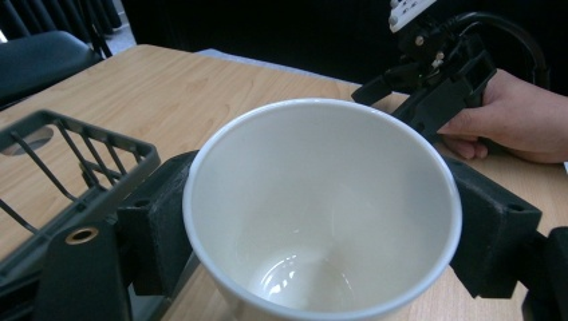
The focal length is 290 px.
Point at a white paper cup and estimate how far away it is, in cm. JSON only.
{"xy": [322, 207], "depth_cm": 12.2}
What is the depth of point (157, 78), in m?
0.401
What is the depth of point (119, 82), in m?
0.395
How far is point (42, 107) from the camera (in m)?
0.355
